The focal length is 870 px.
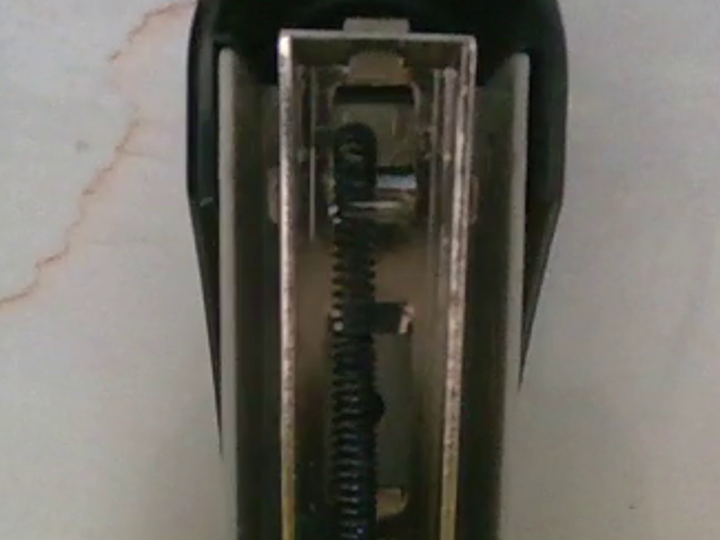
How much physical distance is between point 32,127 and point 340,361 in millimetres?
48

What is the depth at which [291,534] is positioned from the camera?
0.207ft

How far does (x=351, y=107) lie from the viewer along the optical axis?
6.3cm

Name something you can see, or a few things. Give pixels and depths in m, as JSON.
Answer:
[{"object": "bar", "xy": [355, 344], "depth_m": 0.063}]

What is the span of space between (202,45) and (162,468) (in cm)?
4.9

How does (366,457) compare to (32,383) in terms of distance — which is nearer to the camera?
(366,457)

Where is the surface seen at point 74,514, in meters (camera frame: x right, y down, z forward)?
(-0.032, 0.027, 0.094)

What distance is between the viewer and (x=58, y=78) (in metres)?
0.090

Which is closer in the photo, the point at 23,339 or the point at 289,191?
the point at 289,191

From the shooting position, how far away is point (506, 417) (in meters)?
0.059

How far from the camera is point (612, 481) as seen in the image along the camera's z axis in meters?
0.090

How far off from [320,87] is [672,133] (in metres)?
0.041

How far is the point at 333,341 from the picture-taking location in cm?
6.2

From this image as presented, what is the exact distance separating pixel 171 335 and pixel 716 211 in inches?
2.24

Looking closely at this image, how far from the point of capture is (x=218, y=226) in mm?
63

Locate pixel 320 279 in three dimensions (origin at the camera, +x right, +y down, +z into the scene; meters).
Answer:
(-0.003, 0.001, 0.064)

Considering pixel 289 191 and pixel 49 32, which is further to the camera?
pixel 49 32

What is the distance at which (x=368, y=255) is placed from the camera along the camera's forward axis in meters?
0.062
